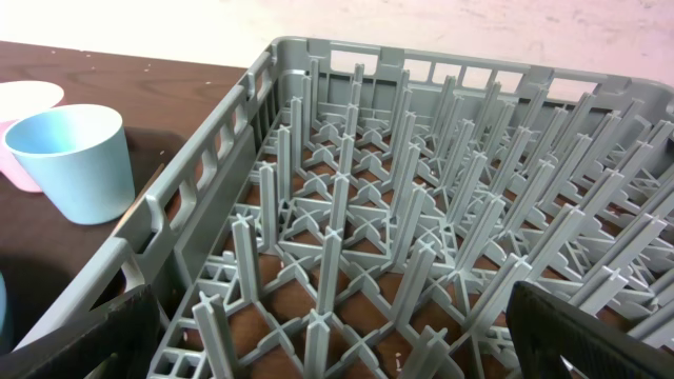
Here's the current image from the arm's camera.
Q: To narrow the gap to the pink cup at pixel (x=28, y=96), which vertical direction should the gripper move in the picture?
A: up
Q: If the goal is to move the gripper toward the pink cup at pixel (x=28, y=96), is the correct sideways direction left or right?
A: left
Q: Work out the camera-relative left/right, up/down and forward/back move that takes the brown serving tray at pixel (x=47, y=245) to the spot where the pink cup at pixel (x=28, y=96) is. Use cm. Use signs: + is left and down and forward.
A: (4.8, -13.1, 3.6)
